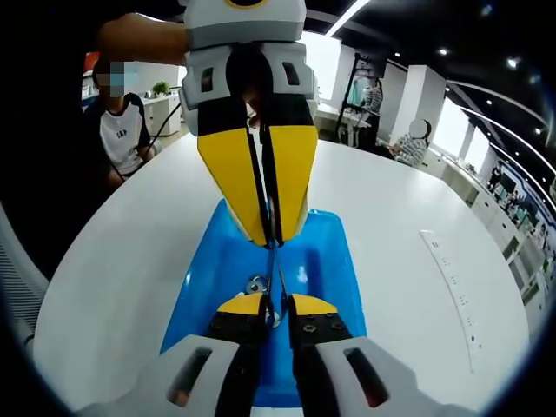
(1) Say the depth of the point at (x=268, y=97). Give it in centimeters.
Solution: 7.5 centimeters
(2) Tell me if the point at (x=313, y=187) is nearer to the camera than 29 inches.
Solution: Yes
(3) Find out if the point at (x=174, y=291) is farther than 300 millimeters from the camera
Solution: No
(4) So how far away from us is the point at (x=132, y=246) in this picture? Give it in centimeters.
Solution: 16.6 centimeters
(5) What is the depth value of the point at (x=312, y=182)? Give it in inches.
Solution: 13.6 inches
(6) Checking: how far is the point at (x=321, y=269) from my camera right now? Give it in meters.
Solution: 0.182 meters
